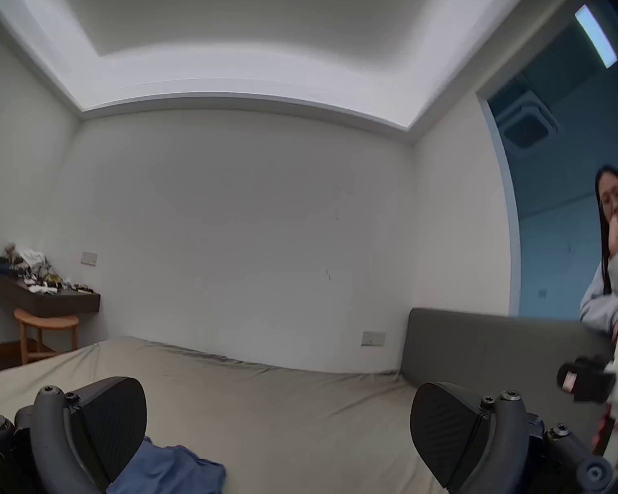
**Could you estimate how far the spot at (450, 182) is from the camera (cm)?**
138.3cm

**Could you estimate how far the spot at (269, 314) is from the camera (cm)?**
142.6cm

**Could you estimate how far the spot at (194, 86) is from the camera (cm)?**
157.3cm

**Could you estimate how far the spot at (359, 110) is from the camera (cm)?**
176.1cm

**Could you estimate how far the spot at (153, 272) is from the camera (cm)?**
133.4cm

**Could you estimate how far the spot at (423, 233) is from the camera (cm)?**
164.6cm

